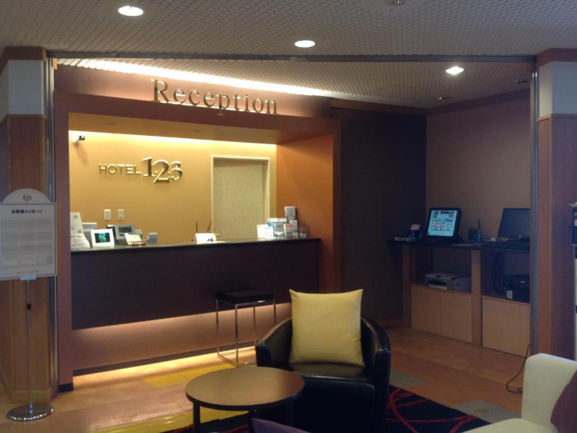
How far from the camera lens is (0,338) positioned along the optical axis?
5023 mm

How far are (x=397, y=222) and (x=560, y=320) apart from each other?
9.22 ft

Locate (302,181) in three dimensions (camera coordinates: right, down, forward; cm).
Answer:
(17, -41, 663)

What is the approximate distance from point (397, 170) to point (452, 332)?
204 centimetres

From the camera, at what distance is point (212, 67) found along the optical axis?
4.89m

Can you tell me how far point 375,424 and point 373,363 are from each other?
1.19 ft

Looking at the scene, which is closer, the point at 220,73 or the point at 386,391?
the point at 386,391

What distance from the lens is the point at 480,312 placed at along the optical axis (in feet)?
19.7

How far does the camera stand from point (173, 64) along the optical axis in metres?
4.87

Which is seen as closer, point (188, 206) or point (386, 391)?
point (386, 391)

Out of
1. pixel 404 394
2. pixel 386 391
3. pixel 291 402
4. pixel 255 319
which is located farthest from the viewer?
pixel 255 319

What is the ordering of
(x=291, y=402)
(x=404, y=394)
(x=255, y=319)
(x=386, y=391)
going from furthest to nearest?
(x=255, y=319) > (x=404, y=394) > (x=386, y=391) > (x=291, y=402)

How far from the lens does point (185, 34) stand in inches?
153

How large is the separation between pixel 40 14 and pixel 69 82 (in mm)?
1436

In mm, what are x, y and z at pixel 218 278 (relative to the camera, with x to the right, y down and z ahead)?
(-703, 616, 5609)

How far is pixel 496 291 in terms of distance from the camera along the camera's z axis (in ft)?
20.0

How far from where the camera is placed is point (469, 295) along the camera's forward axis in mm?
6137

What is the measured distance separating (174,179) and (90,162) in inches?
38.6

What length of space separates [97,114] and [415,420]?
3509 mm

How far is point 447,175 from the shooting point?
697cm

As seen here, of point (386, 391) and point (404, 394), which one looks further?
point (404, 394)

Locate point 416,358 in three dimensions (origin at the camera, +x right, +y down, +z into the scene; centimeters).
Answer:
(127, 140, 557)

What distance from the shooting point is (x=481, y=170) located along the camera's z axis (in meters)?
6.59
